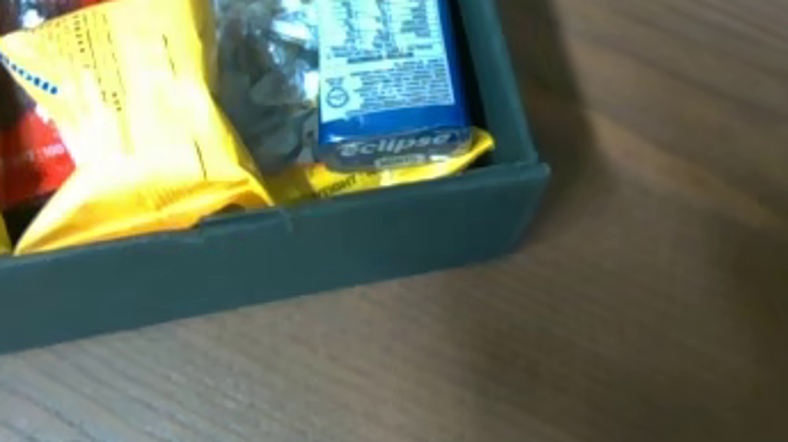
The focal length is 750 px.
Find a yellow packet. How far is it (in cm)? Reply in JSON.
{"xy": [111, 65], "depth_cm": 17.8}
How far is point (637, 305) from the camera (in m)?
0.246
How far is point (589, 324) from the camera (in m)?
0.243
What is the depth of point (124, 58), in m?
0.178
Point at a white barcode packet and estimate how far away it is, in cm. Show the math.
Position in the image: (390, 99)
Opposite edges: (319, 42), (451, 25)
Size in pixels = sqrt((451 - 319)^2 + (42 - 25)^2) = 133 px
Physical size ≈ 3.5 cm
Depth = focal length * physical size / size in pixels = 750 * 3.5 / 133 = 19.7 cm
